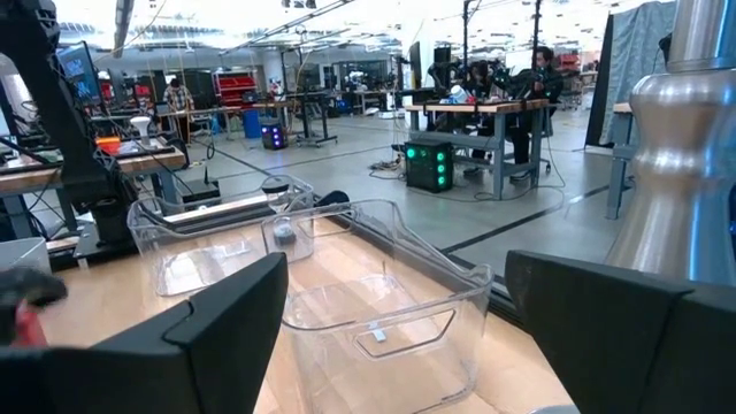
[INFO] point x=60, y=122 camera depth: 54 centimeters.
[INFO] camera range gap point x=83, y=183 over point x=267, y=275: 50 centimeters.
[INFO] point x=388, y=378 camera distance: 30 centimeters.
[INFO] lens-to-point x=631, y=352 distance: 6 centimeters.
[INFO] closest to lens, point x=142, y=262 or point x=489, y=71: Point x=142, y=262.
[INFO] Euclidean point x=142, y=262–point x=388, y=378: 50 centimeters.
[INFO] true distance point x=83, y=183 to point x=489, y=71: 340 centimeters.
